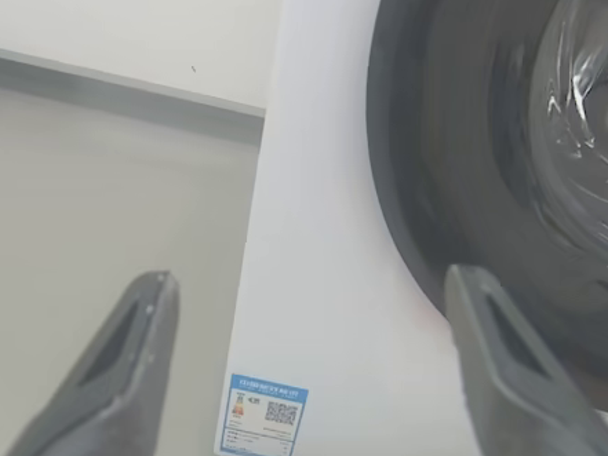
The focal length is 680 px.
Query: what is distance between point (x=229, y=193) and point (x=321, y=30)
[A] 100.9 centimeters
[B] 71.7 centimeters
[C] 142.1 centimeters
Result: [B] 71.7 centimeters
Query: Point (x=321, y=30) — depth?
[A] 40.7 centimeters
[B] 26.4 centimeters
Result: [A] 40.7 centimeters
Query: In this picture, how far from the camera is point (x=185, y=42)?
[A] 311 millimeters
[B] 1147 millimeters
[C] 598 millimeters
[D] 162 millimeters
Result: [B] 1147 millimeters
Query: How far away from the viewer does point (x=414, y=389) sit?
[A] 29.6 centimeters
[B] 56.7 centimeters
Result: [B] 56.7 centimeters
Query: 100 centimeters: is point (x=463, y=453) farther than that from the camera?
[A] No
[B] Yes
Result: [A] No
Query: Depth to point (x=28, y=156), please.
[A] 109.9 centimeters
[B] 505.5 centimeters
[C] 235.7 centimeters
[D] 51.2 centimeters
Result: [A] 109.9 centimeters
